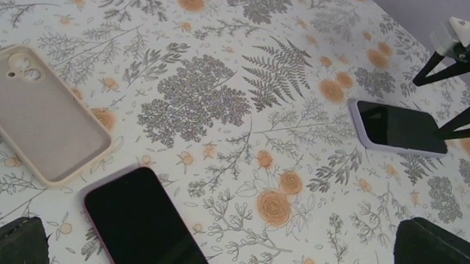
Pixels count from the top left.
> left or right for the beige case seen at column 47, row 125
left
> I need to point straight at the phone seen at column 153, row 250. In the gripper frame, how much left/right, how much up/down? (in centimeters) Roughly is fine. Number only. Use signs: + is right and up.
(-6, -18)
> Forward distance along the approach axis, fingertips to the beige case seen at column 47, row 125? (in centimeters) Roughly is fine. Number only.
24
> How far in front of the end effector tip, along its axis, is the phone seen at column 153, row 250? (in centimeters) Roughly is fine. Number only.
17
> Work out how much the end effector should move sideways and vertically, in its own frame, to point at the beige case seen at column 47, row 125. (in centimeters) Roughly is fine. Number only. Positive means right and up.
(-16, -10)
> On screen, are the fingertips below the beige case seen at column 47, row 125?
yes
